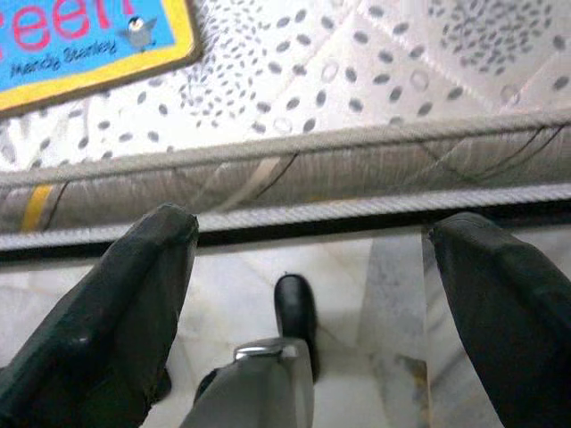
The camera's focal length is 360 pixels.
Give me the range from the camera to pixel [519, 387]. Tell me briefly.
=> The scene depth at pixel [519, 387] is 0.068 metres.
In terms of distance to the camera, which is greater: pixel [21, 72] or pixel [265, 362]? Use a full sentence.
=> Of pixel [21, 72] and pixel [265, 362], the camera is farther from pixel [265, 362].
How far away from the viewer does pixel [123, 317] sit? Tell me briefly.
=> The range from the camera to pixel [123, 317] is 0.060 metres.
In this picture, how far from the camera is pixel [455, 382]? Tell me briefly.
=> Pixel [455, 382] appears at a camera distance of 0.636 metres.
